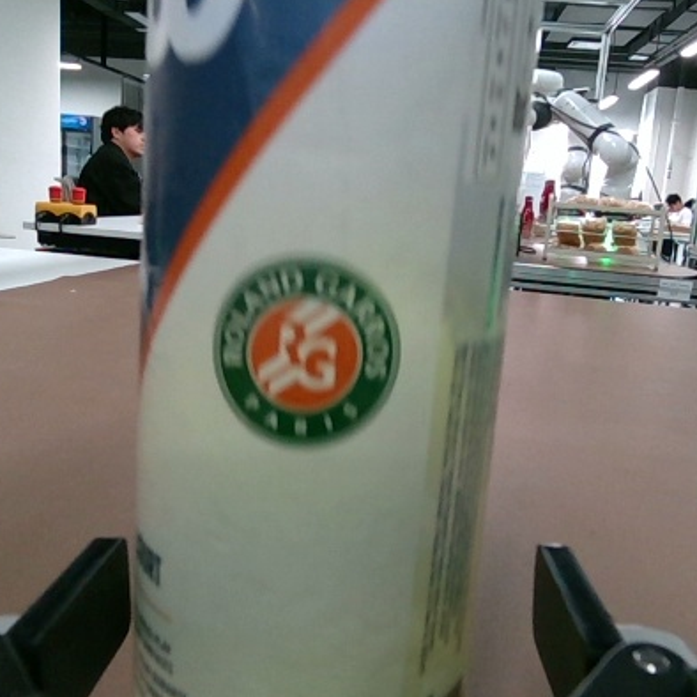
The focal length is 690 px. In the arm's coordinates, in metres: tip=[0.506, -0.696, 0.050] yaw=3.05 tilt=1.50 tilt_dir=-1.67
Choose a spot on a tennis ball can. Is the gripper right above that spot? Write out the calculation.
Tennis ball can: at (335, 317)
Going straight down, the gripper lands: below the picture
Gap right in the picture ≈ -0.001 m
Gap up in the picture ≈ -0.048 m, after correcting for the viewing angle (in raw pixels, the point is above the landing spot)
Picture right, in the arm's axes = (cos(yaw), sin(yaw)) = (cos(3.05), sin(3.05)) = (-0.996, 0.091)
Picture up, in the arm's axes = (-sin(yaw), cos(yaw)) = (-0.091, -0.996)
Move = gap right * picture right + gap up * picture up = -0.001 * (-0.996, 0.091) + (-0.048) * (-0.091, -0.996) = (0.005, 0.048) m
New position = tip + move = (0.506, -0.696) + (0.005, 0.048) = (0.511, -0.648) m
Length of the move = sqrt(0.005^2 + 0.048^2) = 0.048 m
Lined up (within 0.02 m)? 0.048 >= 0.02, so no
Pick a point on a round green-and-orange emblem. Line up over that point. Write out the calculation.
Round green-and-orange emblem: at (308, 354)
Going straight down, the gripper lands: below the picture
Gap right in the picture ≈ -0.005 m
Gap up in the picture ≈ -0.049 m, after correcting for the viewing angle (in raw pixels, the point is above the landing spot)
Picture right, in the arm's axes = (cos(yaw), sin(yaw)) = (cos(3.05), sin(3.05)) = (-0.996, 0.091)
Picture up, in the arm's axes = (-sin(yaw), cos(yaw)) = (-0.091, -0.996)
Move = gap right * picture right + gap up * picture up = -0.005 * (-0.996, 0.091) + (-0.049) * (-0.091, -0.996) = (0.009, 0.048) m
New position = tip + move = (0.506, -0.696) + (0.009, 0.048) = (0.515, -0.648) m
Length of the move = sqrt(0.009^2 + 0.048^2) = 0.049 m
Lined up before moving (within 0.02 m)? 0.049 >= 0.02, so no
